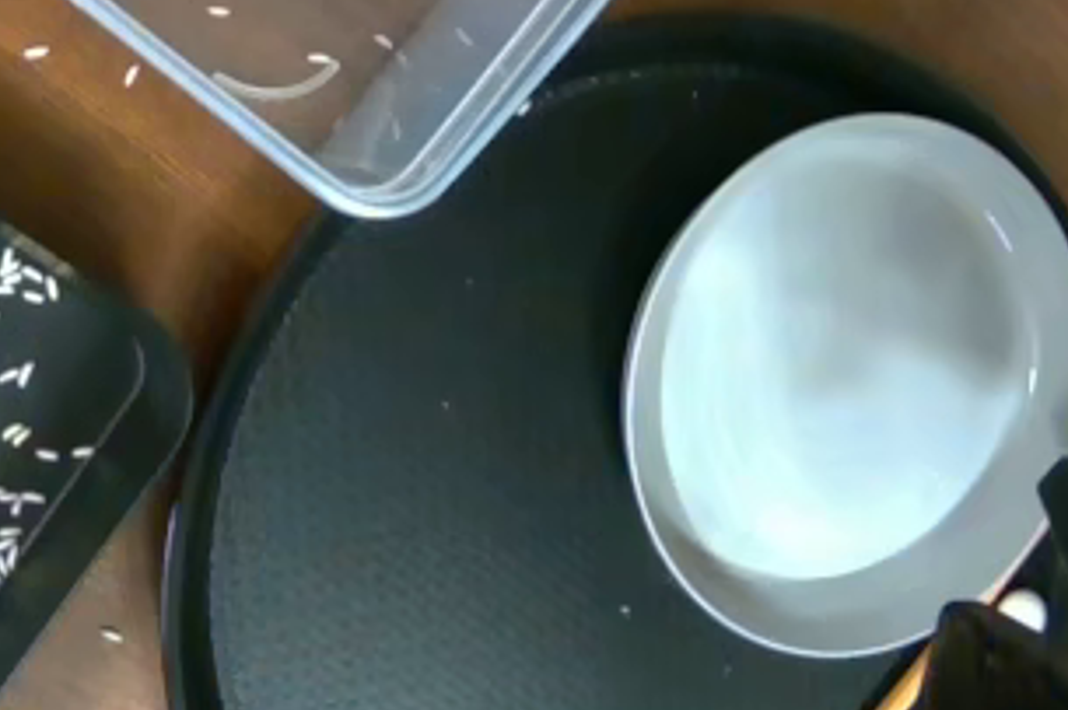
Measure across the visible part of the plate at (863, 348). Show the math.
Actual size ≈ 18.6 cm
Edge pixels: (747, 633), (961, 135)
Size in pixels = √((961 − 747)² + (633 − 135)²) = 542 px
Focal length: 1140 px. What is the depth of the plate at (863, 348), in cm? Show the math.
Depth = focal length × actual size / size in pixels = 1140 × 18.6 / 542 = 39.1 cm
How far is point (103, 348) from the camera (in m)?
0.329
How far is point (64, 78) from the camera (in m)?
0.322
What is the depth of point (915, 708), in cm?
41.9
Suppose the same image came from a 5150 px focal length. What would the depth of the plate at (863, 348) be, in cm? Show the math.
Depth = focal length × actual size / size in pixels = 5150 × 18.6 / 542 = 176.7 cm
